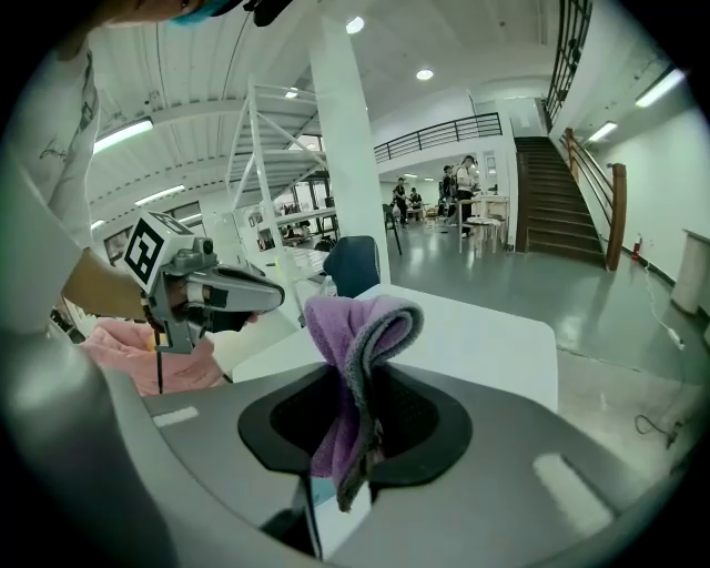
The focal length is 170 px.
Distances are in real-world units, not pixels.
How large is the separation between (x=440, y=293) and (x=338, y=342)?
1349 mm

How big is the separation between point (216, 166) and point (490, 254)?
496.8 centimetres

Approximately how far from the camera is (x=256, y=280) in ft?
0.61

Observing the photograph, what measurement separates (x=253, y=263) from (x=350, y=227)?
1.53 metres

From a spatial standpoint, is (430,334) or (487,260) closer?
(430,334)

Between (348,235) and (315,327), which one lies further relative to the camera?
(348,235)

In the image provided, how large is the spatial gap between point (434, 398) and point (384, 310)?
5.3 centimetres

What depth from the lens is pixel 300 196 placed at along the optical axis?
15.205 feet

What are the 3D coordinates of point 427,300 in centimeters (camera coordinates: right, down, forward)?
(22.4, 6.1, 50.5)

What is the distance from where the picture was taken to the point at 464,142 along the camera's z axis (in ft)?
11.38

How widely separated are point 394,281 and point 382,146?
5721mm

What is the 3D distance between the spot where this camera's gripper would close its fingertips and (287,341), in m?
0.40

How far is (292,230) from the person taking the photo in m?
4.46

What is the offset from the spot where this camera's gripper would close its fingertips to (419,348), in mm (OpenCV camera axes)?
(147, 99, 238)

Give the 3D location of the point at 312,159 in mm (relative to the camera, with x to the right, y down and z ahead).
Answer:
(-317, -865, 1015)

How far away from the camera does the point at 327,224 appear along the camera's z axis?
453.7cm

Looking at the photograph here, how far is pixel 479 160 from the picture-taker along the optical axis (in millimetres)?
3345

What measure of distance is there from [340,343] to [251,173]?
1341 mm

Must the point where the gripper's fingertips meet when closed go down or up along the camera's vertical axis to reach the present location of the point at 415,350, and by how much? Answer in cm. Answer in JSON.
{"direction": "down", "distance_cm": 10.1}

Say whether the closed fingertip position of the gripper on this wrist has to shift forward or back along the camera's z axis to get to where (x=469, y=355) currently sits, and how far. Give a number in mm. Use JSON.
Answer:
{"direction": "forward", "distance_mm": 185}

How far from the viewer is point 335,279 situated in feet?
3.45

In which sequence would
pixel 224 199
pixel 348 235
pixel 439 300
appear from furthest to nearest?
pixel 224 199, pixel 348 235, pixel 439 300

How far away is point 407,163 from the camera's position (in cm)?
472.2

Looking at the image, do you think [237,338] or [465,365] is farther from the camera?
[237,338]

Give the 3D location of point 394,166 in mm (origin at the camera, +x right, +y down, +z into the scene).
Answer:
(1294, -3937, 5059)

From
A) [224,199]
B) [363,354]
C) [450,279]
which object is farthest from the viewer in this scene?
[224,199]

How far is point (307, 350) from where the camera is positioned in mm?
399
